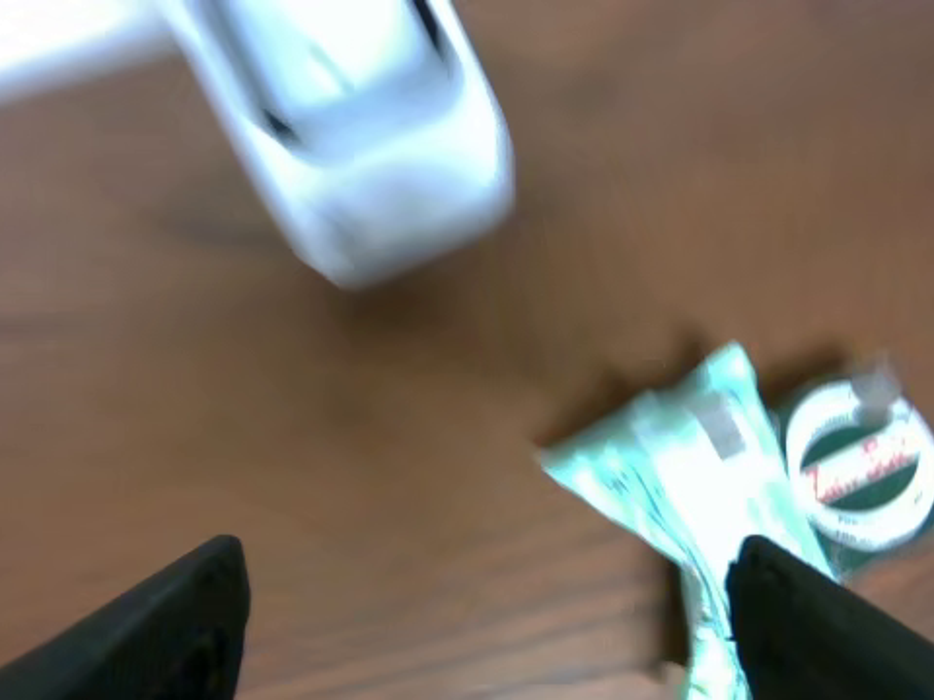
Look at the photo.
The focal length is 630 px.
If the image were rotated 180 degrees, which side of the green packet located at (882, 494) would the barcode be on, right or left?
right
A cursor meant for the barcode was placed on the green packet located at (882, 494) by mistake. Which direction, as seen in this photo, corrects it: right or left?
left
